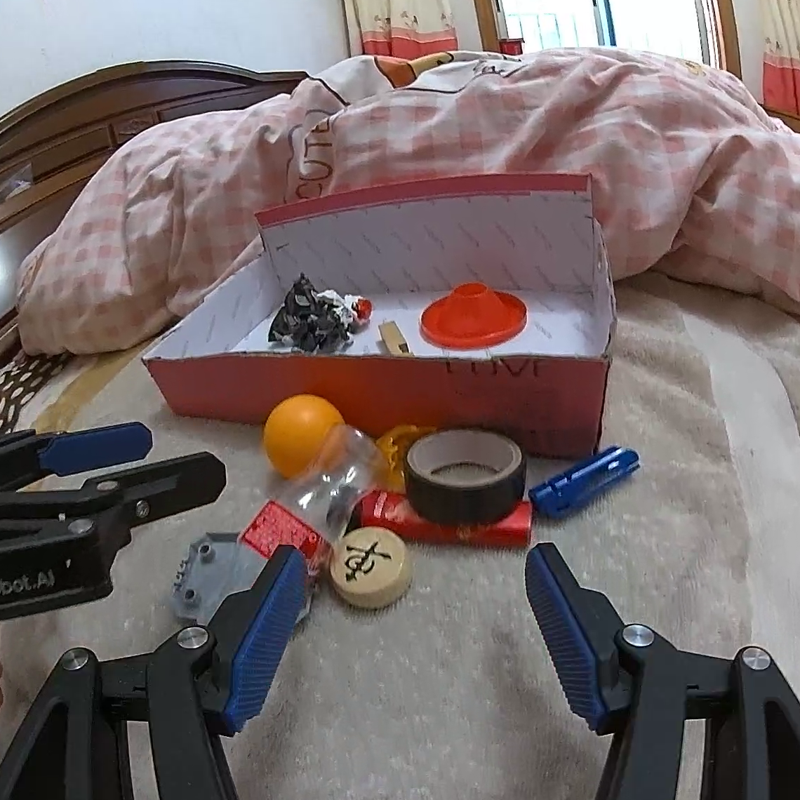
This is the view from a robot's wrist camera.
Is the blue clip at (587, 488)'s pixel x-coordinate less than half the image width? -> no
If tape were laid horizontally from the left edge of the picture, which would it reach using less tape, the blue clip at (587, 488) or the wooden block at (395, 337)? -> the wooden block
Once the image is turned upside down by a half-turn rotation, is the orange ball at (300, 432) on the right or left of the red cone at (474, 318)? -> right
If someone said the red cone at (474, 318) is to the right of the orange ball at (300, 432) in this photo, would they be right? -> yes
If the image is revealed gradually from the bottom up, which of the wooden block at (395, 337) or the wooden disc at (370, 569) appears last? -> the wooden block
